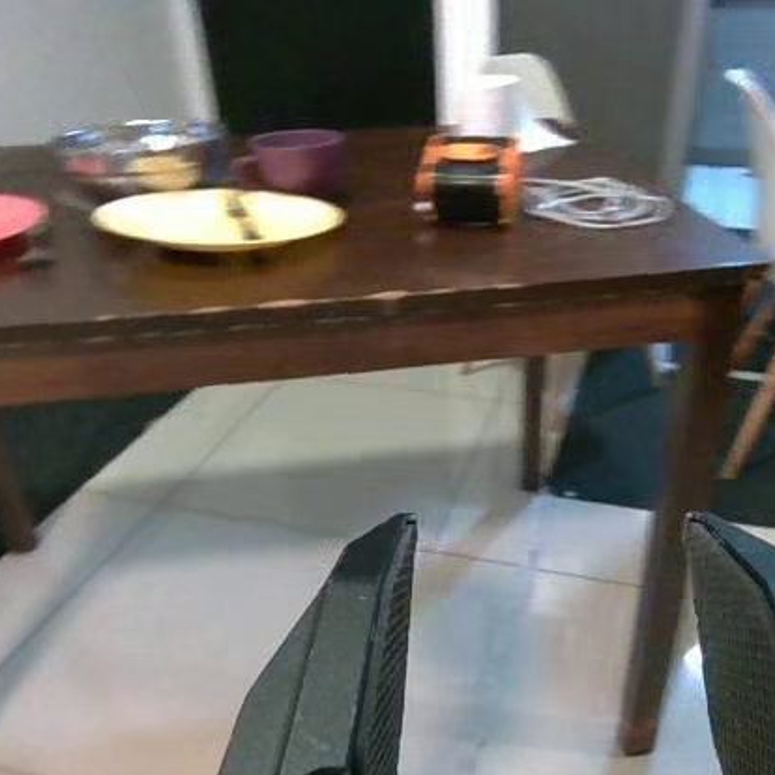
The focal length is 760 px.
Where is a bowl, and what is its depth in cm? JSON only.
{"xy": [145, 154], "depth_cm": 74.9}
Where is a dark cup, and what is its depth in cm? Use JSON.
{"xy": [304, 160], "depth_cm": 77.6}
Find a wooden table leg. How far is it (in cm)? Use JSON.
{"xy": [689, 459], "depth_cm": 75.2}
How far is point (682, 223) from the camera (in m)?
0.723
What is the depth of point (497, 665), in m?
1.112
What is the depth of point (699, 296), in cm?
64.2
